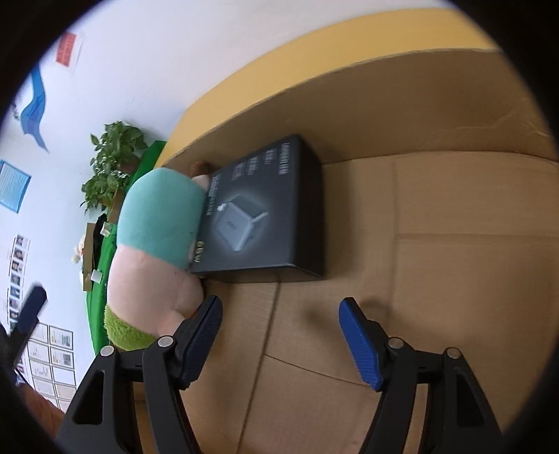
The depth of the open cardboard box located at (437, 182) is 0.10 m.
The difference in camera distance, the potted plant located at (112, 164) minus the black charger box located at (266, 217), is 0.66 m.
The distance between the camera and point (304, 84) comes out to 0.10 m.
Judging by eye, point (267, 99) is 0.11 m from the camera.
Of point (425, 274) and point (267, 260), the one nearer the lens is point (425, 274).
The distance between the camera and point (328, 368) comes out to 0.10 m.
